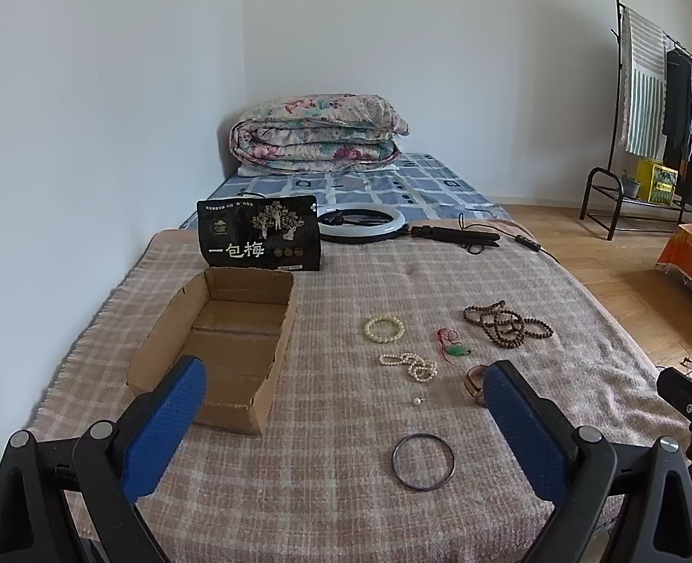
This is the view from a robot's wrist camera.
Is pixel (406, 420) at a shallower depth than pixel (496, 47)? Write 1 for yes and 0 for no.
1
Between pixel (343, 141) and pixel (304, 94), which is at greater depth?
pixel (304, 94)
Please tell me whether pixel (548, 436) or pixel (262, 451) is farther from the camera.
Pixel (262, 451) sits farther back.
How far off is pixel (339, 36) from whoever took this picture?
The depth is 1.44m.
